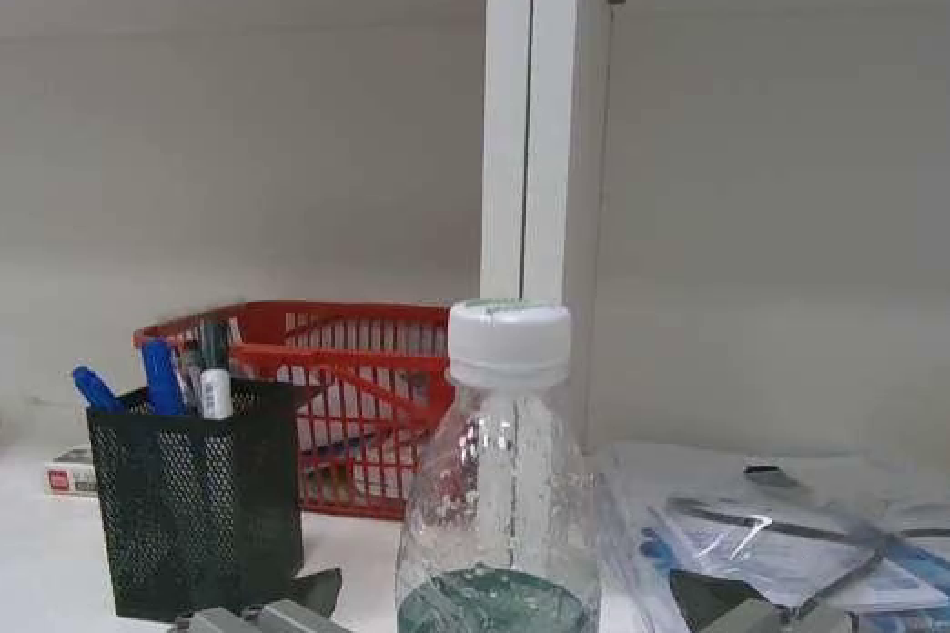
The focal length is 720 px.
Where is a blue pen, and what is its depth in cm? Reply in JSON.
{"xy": [86, 379], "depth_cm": 32.2}
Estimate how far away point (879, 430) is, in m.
0.54
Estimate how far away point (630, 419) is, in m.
0.58
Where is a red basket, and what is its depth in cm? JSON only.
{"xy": [368, 359], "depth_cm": 41.7}
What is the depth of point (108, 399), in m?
0.33
